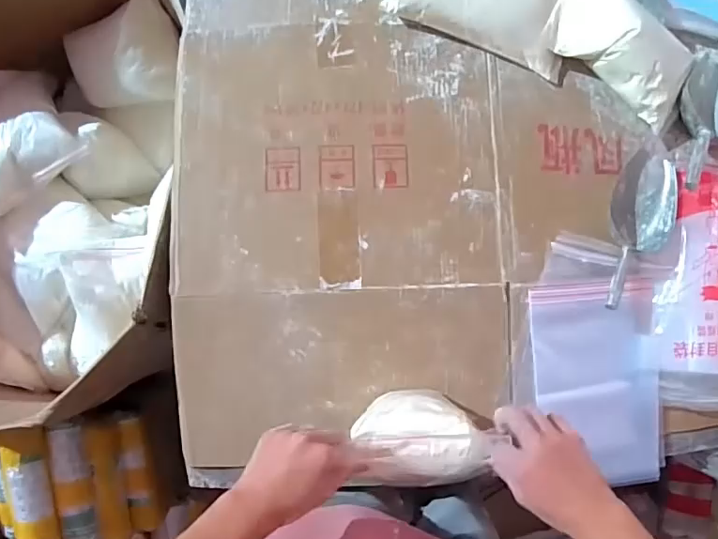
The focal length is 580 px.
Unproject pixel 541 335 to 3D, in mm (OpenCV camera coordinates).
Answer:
(258, 91, 789)

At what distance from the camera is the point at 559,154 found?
0.818 m

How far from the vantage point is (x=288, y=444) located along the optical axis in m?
0.500

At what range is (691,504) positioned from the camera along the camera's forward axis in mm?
1204

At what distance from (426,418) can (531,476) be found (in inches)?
5.62

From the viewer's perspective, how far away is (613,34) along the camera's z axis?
77.1cm

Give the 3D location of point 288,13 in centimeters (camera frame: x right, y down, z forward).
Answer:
(-11.1, -38.7, 81.1)

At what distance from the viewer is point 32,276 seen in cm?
102.5

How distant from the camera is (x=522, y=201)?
31.86 inches

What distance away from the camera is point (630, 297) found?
0.798 meters

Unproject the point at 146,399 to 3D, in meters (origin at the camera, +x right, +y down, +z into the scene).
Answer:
(-0.445, 0.261, 1.124)

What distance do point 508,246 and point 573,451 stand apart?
0.380m

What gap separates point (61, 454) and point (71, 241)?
39.6 centimetres

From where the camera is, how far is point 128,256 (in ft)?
3.362

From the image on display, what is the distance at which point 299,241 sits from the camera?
0.775 m
